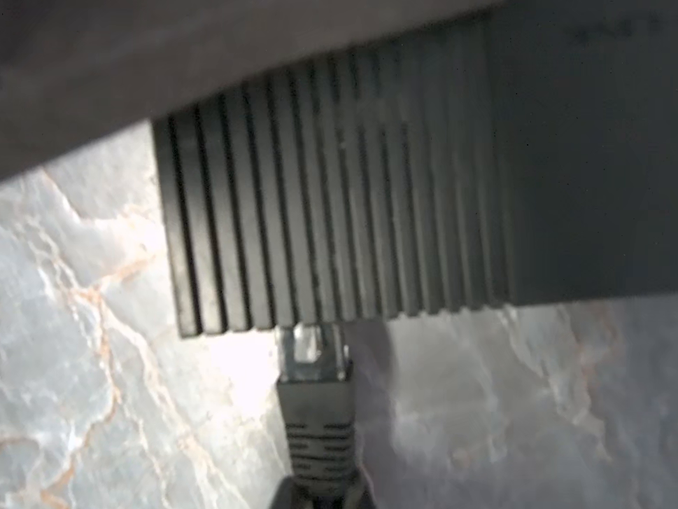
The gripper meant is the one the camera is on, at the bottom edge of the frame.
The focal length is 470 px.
Q: Does the ray from the fingers go within 1.9in of the plug near (313, 405)?
A: Yes.
